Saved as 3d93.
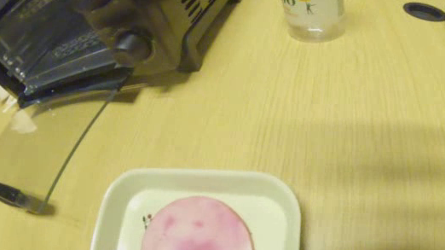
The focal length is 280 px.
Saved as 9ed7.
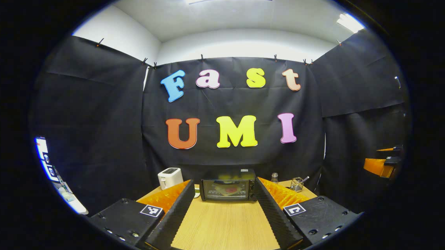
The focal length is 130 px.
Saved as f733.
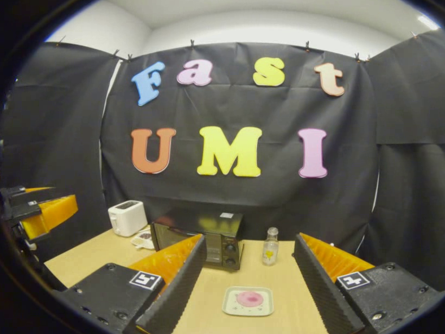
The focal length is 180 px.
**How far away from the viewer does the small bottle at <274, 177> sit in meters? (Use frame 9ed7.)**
The small bottle at <274, 177> sits about 0.683 metres away.

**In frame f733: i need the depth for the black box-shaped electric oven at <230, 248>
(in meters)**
Somewhere near 0.545 metres.

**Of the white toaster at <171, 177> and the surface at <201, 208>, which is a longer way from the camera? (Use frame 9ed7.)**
The white toaster at <171, 177> is the more distant one.

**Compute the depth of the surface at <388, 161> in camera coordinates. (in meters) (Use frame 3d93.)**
0.148 metres, roughly.

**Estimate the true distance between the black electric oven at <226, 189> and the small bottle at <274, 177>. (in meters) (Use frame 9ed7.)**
Just about 0.315 metres.

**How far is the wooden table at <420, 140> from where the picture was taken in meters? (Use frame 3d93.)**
Maybe 0.148 metres.

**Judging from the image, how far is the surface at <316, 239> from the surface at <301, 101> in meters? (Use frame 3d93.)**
Around 0.119 metres, point to point.

